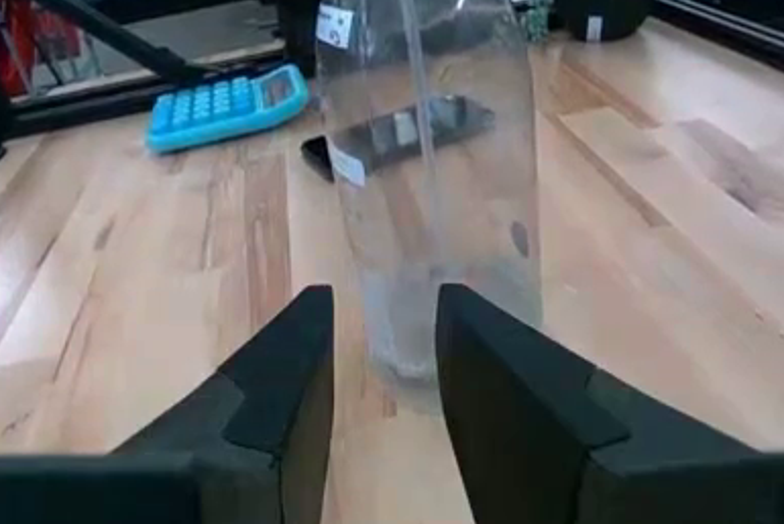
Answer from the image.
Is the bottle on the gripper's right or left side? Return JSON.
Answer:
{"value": "right"}
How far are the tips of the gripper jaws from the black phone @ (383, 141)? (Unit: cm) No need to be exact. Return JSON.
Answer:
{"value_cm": 13}
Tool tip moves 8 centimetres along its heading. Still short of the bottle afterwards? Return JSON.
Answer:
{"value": true}
